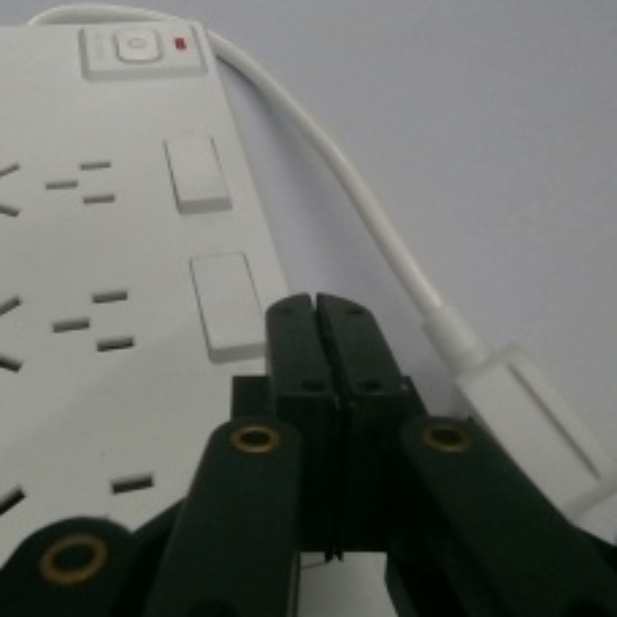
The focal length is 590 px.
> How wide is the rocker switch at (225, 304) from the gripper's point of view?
about 0.5 inches
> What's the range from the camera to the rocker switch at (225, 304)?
about 5.3 inches
